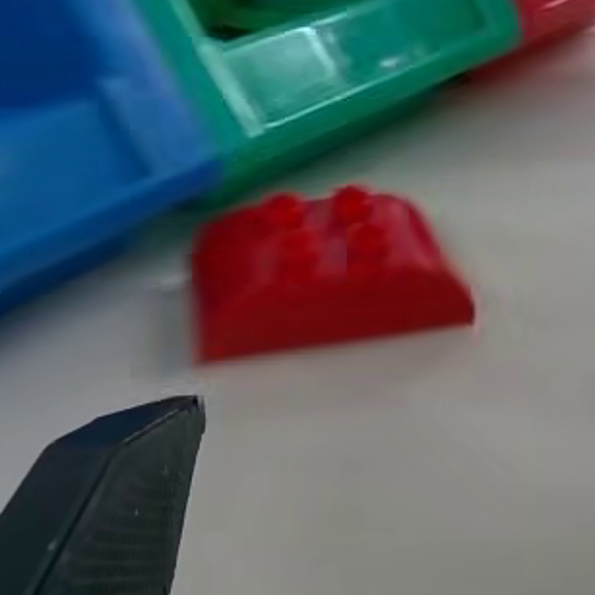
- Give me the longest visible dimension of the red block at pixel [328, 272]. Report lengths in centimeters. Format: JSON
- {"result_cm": 5.9}
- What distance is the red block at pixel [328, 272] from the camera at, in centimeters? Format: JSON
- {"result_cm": 16.7}
